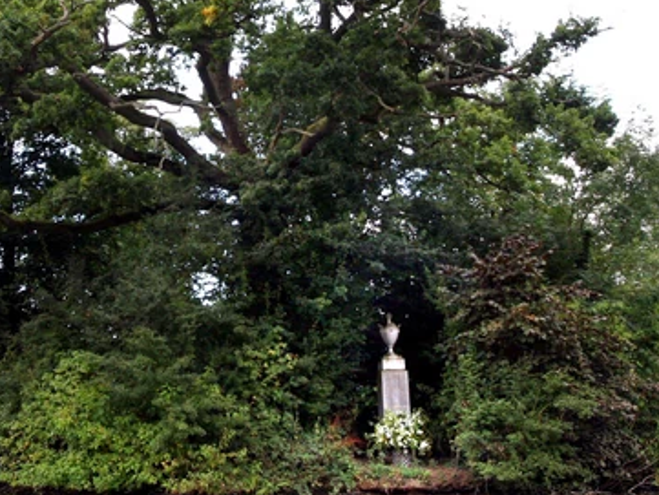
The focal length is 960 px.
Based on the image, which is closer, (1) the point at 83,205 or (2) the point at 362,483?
(2) the point at 362,483

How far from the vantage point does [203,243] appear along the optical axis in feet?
58.1

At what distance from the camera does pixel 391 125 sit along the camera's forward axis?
62.9ft

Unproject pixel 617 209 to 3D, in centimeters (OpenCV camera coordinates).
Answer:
(640, -89, 2196)

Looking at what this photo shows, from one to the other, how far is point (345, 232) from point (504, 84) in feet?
13.0

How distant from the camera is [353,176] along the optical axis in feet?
61.1

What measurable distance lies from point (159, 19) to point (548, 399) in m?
11.4

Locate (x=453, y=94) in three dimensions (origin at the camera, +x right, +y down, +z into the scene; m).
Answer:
(2.45, -3.05, 19.05)

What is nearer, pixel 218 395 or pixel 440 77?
pixel 218 395

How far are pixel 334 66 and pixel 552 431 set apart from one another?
6945 millimetres

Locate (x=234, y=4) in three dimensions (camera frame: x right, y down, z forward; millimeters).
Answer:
(-1843, -4727, 18320)

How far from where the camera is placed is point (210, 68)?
20.8 metres

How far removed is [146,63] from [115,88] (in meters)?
2.16

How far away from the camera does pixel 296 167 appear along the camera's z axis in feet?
61.6

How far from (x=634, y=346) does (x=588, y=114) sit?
410cm

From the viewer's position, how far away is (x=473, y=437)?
1546 cm

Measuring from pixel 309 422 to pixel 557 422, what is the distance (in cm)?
453

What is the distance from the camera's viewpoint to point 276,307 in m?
18.2

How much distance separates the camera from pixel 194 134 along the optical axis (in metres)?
22.6

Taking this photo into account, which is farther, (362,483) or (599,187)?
(599,187)

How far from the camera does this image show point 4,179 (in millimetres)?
21659
